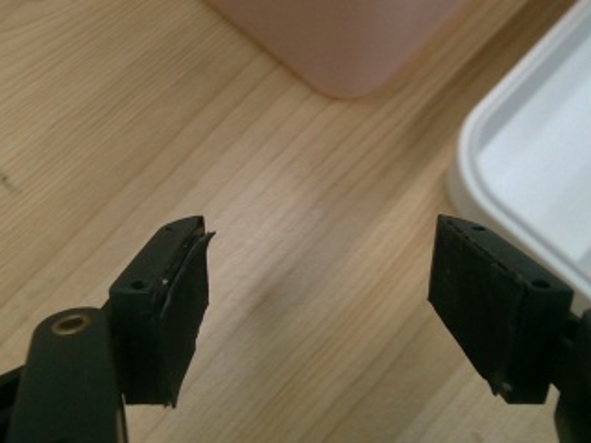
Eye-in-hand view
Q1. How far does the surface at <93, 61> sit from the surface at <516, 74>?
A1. 171 mm

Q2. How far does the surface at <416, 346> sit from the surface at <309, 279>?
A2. 46 mm

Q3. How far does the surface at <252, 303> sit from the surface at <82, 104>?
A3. 114 mm

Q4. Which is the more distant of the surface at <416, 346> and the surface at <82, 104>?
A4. The surface at <82, 104>

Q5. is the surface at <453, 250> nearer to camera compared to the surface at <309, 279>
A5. Yes

